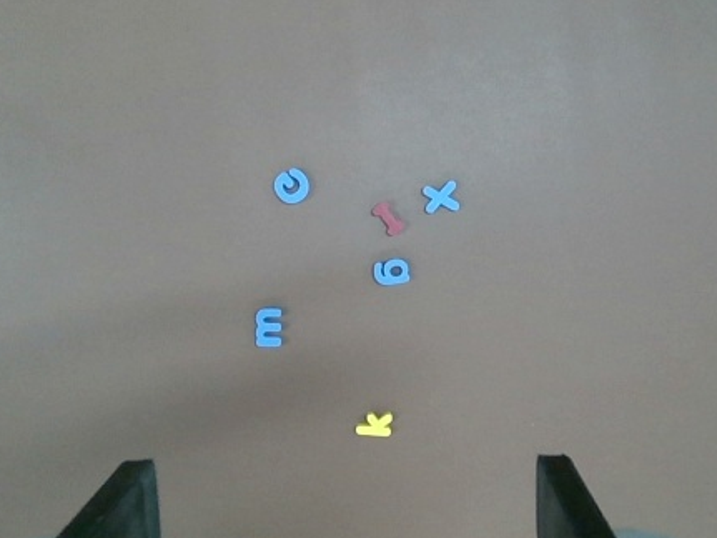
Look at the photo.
Q1. How far does the surface at (321,35) sit from the surface at (430,125)? Report lengths in centimetres.
A1. 13.0 centimetres

Q2. The surface at (306,500) is how far from the surface at (243,343)? Report lengths in centimetres.
A2. 16.6 centimetres

Q3. Determine whether the surface at (378,52) is located at a distance greater than 20 centimetres from the camera. (yes/no)
A3. yes

Q4. Checking: how far is the surface at (321,35) from my camera right now? Report lengths in centimetres.
A4. 58.6 centimetres

Q5. Give me the range from the camera to the surface at (243,343). Report lengths in centimetres.
A5. 62.2 centimetres

Q6. Work out how far the surface at (639,532) is from the camera's viewpoint. Report lengths in centimetres.
A6. 63.9 centimetres

